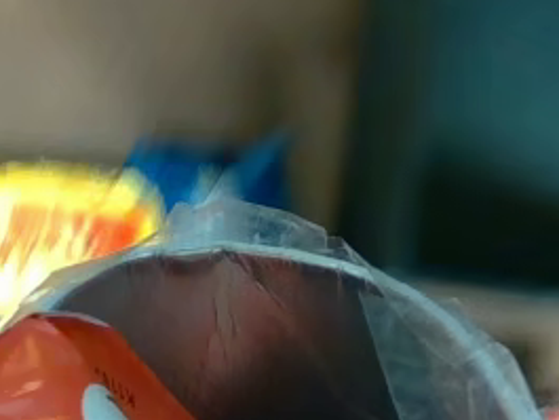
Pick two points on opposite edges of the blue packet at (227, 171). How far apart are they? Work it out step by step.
True size: about 5.5 cm
Opposite edges: (140, 173), (285, 170)
Size in the image = sqrt((285 - 140)^2 + (173 - 170)^2) = 145 px
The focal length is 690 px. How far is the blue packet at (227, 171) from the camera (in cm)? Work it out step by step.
Depth = focal length * true size / size in the image = 690 * 5.5 / 145 = 26.2 cm
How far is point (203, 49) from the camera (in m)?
0.259
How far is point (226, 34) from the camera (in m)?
0.259
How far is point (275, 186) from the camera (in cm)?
26.2
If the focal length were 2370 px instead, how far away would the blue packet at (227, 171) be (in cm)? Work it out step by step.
Depth = focal length * true size / size in the image = 2370 * 5.5 / 145 = 89.9 cm
